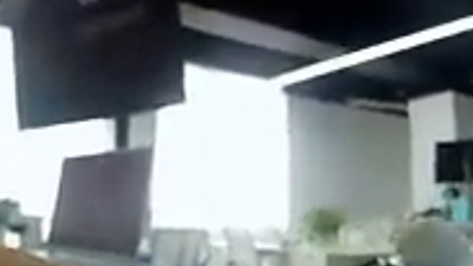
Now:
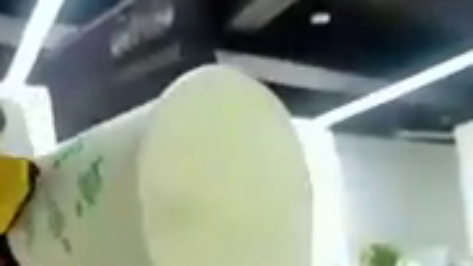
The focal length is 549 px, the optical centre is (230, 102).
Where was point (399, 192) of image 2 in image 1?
[348, 158]
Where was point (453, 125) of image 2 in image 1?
[408, 98]
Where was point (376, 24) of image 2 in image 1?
out of view
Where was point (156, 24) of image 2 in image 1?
out of view
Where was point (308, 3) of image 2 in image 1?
out of view
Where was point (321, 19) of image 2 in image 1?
out of view
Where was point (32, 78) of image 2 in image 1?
out of view
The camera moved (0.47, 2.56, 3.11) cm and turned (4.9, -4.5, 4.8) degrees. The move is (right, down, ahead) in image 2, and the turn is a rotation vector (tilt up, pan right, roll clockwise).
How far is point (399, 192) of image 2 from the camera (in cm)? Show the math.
Same point in image 1: (348, 158)
Lens distortion: too large to triangulate
Depth by eye ≈ 661.5 cm
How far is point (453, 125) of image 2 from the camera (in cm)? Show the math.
Same point in image 1: (408, 98)
Lens distortion: too large to triangulate
Depth by eye ≈ 695.7 cm
